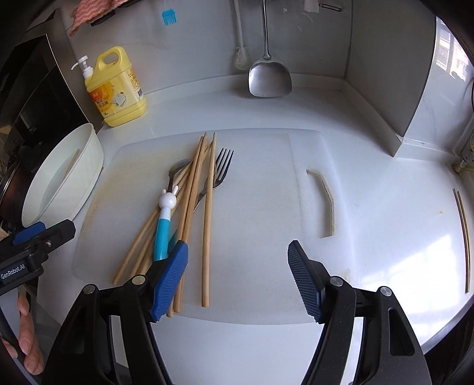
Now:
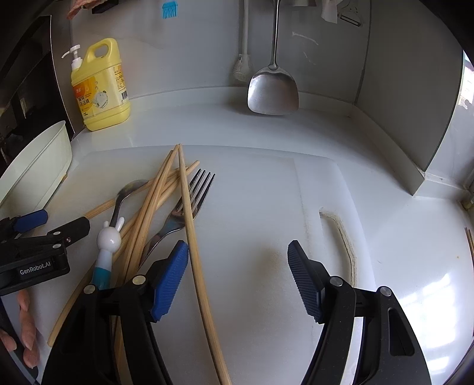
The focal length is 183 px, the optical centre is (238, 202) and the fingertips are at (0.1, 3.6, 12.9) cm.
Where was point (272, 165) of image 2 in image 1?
[272, 140]
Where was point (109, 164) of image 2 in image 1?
[147, 152]
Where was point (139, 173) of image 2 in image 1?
[177, 155]
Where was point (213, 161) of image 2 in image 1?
[228, 142]
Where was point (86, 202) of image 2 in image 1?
[136, 183]
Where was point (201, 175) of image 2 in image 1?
[223, 153]
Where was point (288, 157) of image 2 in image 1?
[283, 132]
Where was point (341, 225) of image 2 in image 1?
[323, 178]
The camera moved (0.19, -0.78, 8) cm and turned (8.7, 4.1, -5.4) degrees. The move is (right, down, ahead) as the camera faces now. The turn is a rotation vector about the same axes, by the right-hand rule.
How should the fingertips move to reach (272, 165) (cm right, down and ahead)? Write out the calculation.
Same point in image 1: (272, 140)
Lens distortion: too large to triangulate
Estimated depth ≈ 19.3 cm
Right of the camera ≈ 3.7 cm
Down from the camera ≈ -4.0 cm
From the fingertips = (right, down, depth) - fingertips = (3.7, -4.0, 19.3) - (0.1, 3.6, 12.9) = (3.6, -7.6, 6.4) cm
Between the fingers? no
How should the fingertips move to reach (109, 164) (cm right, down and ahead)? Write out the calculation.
Same point in image 1: (147, 152)
Lens distortion: too large to triangulate
Estimated depth ≈ 20.2 cm
Right of the camera ≈ -17.7 cm
Down from the camera ≈ -5.2 cm
From the fingertips = (right, down, depth) - fingertips = (-17.7, -5.2, 20.2) - (0.1, 3.6, 12.9) = (-17.8, -8.8, 7.3) cm
Between the fingers? no
